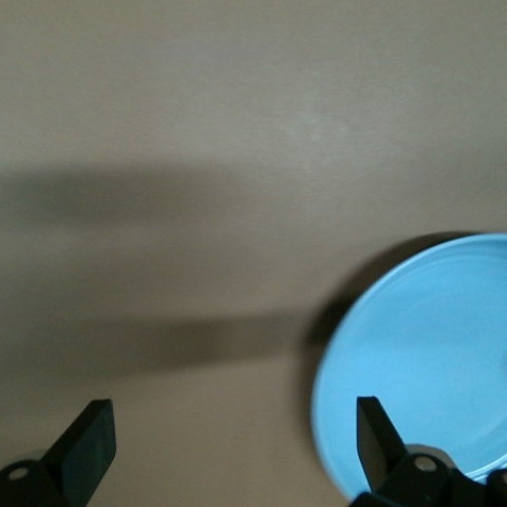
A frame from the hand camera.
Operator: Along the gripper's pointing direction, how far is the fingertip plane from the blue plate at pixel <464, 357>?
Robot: 0.099 m
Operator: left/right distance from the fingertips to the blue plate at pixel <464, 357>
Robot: right by 0.143 m
